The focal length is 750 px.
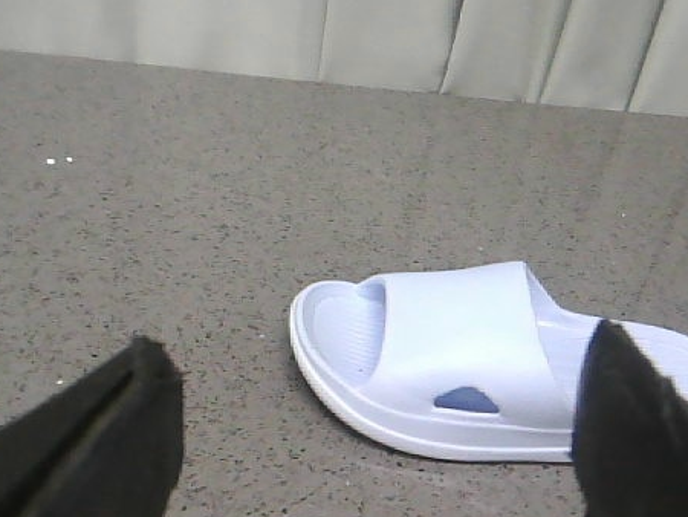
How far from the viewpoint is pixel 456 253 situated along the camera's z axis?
1.611 ft

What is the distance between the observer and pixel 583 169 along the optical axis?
2.008 feet

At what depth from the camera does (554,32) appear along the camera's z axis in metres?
0.667

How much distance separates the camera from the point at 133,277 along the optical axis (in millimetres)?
434

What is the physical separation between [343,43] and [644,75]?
29.4 centimetres

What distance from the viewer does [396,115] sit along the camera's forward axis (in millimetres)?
650

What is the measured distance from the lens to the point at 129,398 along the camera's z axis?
0.311 feet

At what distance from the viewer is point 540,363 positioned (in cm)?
34.4

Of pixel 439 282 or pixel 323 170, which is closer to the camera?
pixel 439 282

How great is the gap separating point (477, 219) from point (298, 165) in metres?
0.139

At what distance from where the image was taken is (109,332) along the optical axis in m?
0.398

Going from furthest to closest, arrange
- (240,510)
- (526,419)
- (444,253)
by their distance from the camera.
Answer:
1. (444,253)
2. (526,419)
3. (240,510)

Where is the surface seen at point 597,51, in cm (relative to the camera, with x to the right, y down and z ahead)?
(23.7, -19.4, 68.4)

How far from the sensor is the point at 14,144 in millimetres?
535

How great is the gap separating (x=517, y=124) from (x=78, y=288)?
1.346ft

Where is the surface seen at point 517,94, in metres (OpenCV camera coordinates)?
(0.165, -0.156, 0.700)

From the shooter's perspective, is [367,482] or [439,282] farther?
[439,282]

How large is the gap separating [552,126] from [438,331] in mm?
380

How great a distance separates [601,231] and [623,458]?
0.467 metres

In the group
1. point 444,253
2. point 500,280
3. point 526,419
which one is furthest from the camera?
point 444,253

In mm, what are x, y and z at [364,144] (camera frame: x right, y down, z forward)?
(17, -91, 599)

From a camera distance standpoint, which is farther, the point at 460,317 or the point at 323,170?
the point at 323,170
